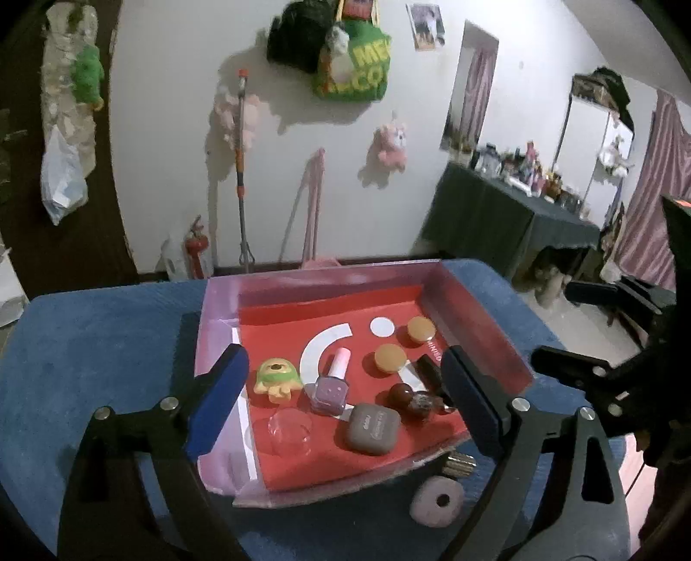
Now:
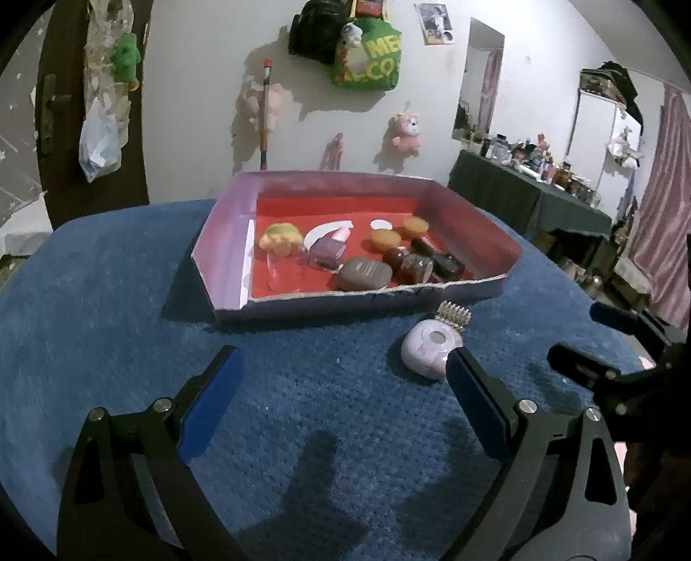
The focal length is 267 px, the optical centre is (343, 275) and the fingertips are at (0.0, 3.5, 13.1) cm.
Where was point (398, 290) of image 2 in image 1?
[411, 469]
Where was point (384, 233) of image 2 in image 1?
[387, 349]
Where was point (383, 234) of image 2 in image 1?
[386, 351]
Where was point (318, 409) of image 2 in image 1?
out of view
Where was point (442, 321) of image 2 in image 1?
[448, 474]
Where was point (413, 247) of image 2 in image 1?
[419, 366]
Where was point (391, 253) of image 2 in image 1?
[397, 390]
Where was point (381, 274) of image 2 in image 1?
[390, 429]
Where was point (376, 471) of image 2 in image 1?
out of view
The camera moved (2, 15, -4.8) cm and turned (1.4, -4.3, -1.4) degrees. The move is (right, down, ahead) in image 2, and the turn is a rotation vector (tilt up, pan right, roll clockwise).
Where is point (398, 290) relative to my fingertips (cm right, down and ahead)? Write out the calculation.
Match in image 1: (411, 469)
Lens distortion: too large to triangulate
Depth by eye ~ 20.9 cm
Right of the camera = (x - centre x) * depth / focal length = (398 - 343) * 20.9 / 267 = 4.3 cm
Down from the camera = (y - centre y) * depth / focal length = (290 - 275) * 20.9 / 267 = 1.2 cm
Offset = (right, down, depth) - fingertips = (4.3, 1.2, 20.9) - (0.0, 3.5, 13.1) = (4.3, -2.3, 7.8) cm
Between the fingers? no
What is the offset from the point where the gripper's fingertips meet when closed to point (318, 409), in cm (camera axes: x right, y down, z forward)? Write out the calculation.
Match in image 1: out of view, so can't triangulate
Depth by eye ~ 16.0 cm
Right of the camera ~ -1.6 cm
Down from the camera ~ 8.9 cm
Offset = (right, down, depth) - fingertips = (-1.6, 8.9, 16.0) - (0.0, 3.5, 13.1) = (-1.6, 5.4, 2.9) cm
Between the fingers? no
